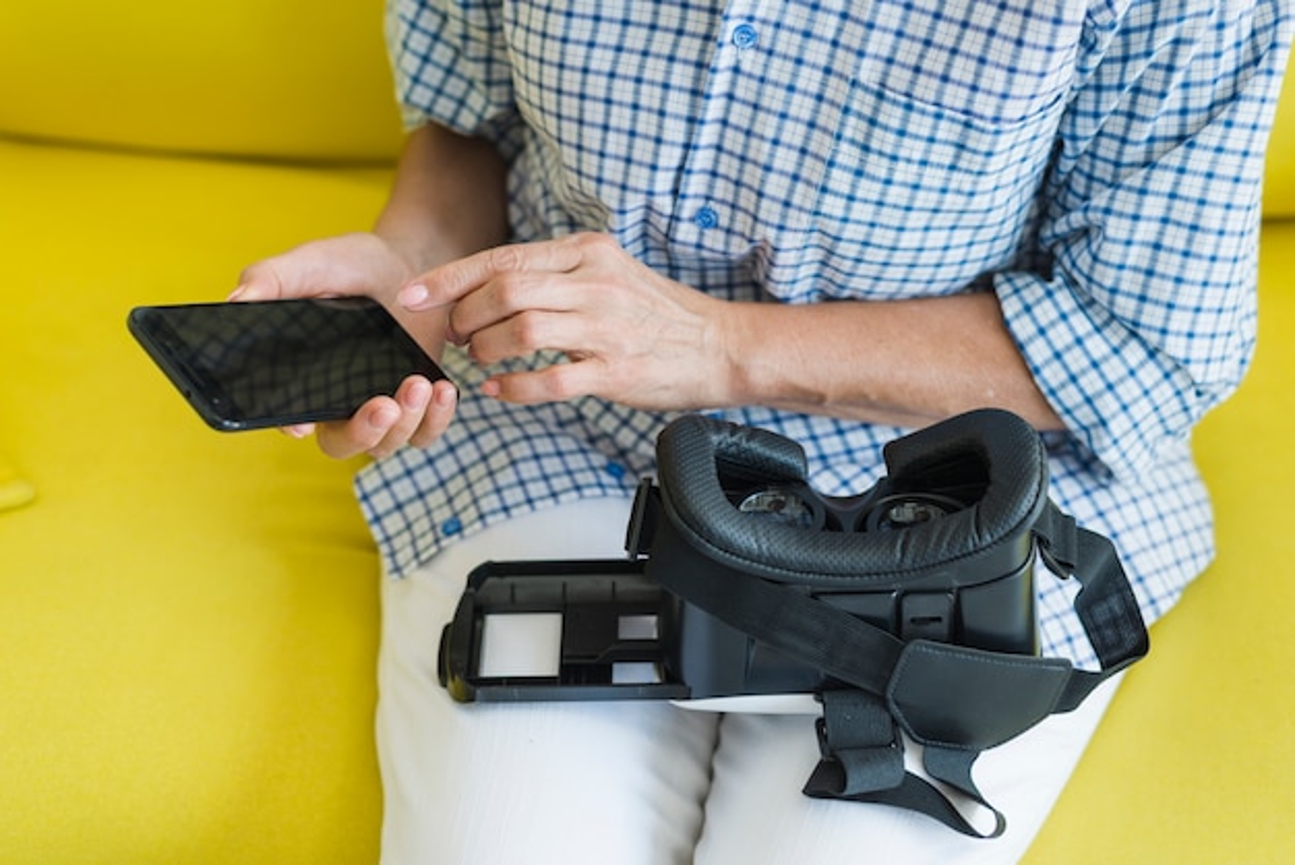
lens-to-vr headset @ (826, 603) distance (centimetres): 92.0
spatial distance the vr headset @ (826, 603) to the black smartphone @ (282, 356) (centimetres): 29.8
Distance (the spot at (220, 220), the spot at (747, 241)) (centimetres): 45.5
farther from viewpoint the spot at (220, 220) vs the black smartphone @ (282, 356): spot at (220, 220)
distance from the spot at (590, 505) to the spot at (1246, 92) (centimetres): 38.9
